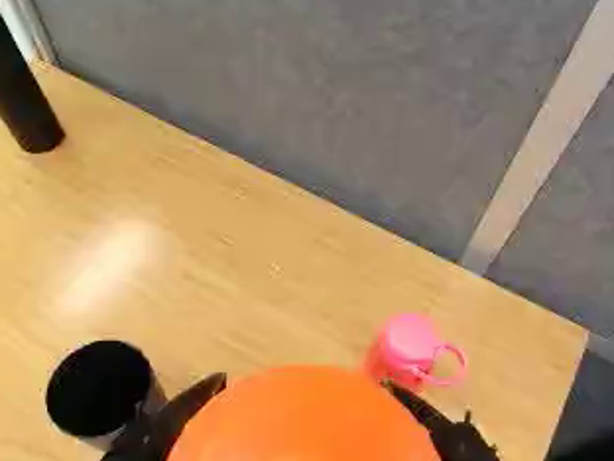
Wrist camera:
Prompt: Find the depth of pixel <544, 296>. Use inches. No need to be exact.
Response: 26 in

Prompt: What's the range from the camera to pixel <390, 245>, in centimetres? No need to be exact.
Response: 70 cm

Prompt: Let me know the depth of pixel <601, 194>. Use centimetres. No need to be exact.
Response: 53 cm

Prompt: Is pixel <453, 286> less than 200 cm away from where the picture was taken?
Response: Yes

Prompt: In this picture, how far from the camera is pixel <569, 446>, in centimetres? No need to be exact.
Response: 87 cm

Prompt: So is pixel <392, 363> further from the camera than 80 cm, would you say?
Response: No

